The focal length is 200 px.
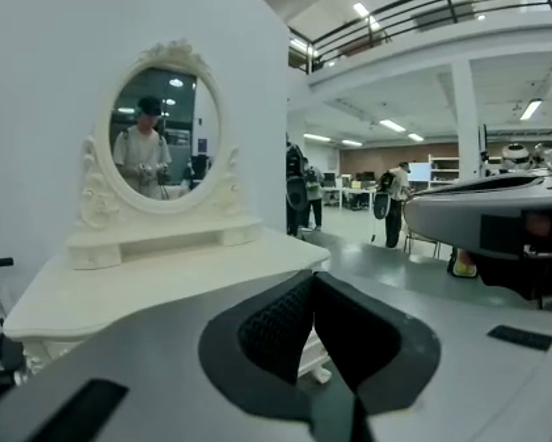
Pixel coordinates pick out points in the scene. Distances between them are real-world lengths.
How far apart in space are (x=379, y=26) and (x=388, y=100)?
57.14 inches

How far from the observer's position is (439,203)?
91 mm

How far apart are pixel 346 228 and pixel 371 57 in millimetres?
3069

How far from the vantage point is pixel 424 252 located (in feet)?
7.91

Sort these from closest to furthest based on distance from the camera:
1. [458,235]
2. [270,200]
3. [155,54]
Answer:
[458,235] → [155,54] → [270,200]

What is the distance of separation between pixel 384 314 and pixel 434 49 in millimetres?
2908

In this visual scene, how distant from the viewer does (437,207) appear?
9.3 cm

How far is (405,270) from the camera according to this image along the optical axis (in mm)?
1918

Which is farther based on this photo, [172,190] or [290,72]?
[290,72]

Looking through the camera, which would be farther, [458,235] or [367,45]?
[367,45]

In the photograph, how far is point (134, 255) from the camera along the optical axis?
2.318ft

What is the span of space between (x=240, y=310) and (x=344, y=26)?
403.1 centimetres

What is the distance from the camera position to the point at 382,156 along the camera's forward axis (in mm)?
4794

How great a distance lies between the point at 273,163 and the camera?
3.536 ft

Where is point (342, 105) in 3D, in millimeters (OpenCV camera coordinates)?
(1348, -2365, 3430)

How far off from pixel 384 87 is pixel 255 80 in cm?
269.8

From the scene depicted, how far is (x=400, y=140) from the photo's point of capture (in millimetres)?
4485

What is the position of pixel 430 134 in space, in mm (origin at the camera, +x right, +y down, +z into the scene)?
(4138, -2173, 3919)

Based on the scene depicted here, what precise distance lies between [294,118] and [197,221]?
4.17 m

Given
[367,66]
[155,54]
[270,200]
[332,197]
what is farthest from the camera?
[332,197]

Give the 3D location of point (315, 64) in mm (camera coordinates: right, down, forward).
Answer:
(661, -2925, 2915)

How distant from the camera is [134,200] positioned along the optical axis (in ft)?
2.26
